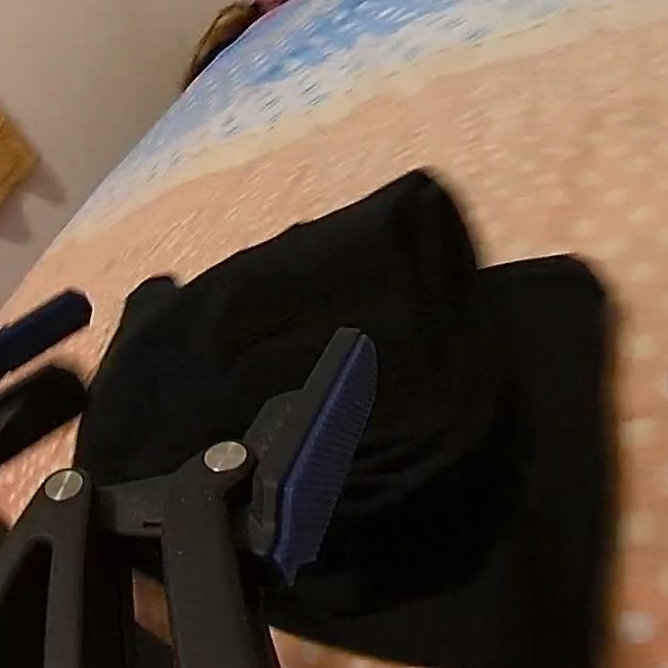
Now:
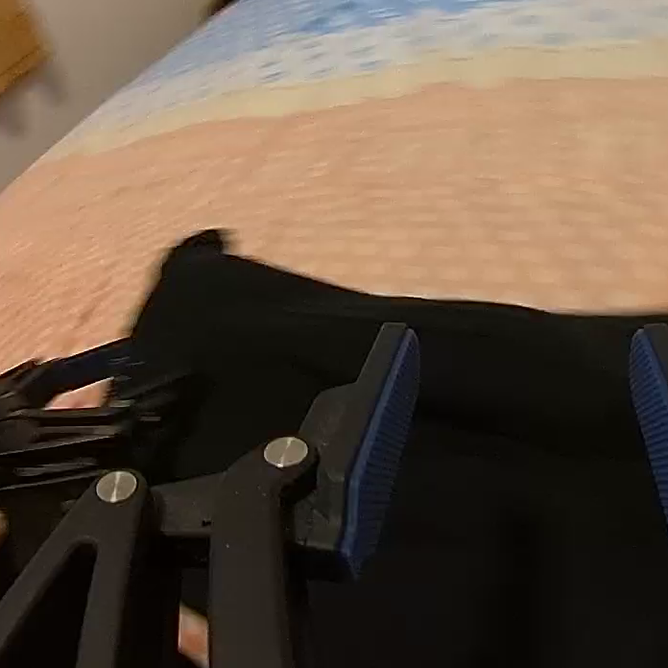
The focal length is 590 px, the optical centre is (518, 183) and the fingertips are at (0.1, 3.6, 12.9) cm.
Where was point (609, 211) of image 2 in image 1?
[508, 172]
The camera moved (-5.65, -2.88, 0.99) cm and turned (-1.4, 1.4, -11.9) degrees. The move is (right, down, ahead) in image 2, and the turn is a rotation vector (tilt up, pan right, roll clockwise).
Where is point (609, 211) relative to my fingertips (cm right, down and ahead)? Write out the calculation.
Match in image 1: (508, 172)
Lens distortion: small
With the camera's turn undone = (508, 172) rotated by (1.4, -1.4, 11.9) degrees = (498, 154)
Parallax in x = 498 - 609 = -111 px
Pixels from centre = 498 - 518 = -20 px
Depth = (focal length · move right - pixels from centre · move ahead) / parallax = (590 · (-5.65) - (-20) · 0.99) / (-111) = (-3333.5 - (-19.8)) / (-111) = -3313.7 / (-111) = 29.9 cm
Right of the camera = (x - centre x) · depth / focal length = (609 - 518) · 29.9 / 590 = 4.6 cm
Down from the camera = (y - centre y) · depth / focal length = (211 - 183) · 29.9 / 590 = 1.4 cm
Offset = (right, down, depth) - fingertips = (4.6, 1.4, 29.9) - (0.1, 3.6, 12.9) = (4.5, -2.2, 17.0) cm
Between the fingers? no
